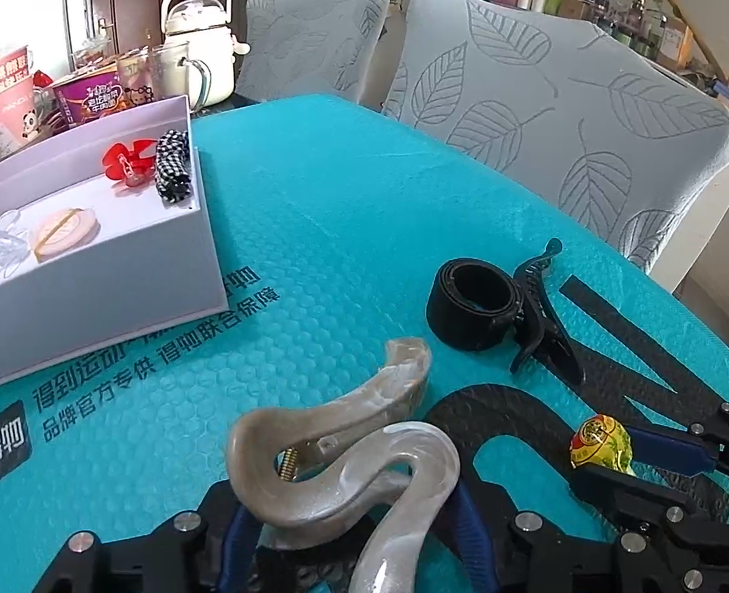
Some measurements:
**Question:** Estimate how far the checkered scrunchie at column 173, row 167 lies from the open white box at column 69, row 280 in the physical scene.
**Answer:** Around 5.4 in, point to point.

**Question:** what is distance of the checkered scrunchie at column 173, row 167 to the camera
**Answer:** About 9.1 in.

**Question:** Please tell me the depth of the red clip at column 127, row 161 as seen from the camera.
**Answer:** Close to 9.4 in.

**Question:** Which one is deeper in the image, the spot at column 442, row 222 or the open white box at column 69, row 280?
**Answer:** The spot at column 442, row 222 lies farther out.

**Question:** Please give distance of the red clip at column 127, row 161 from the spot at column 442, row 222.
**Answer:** Just about 9.6 in.

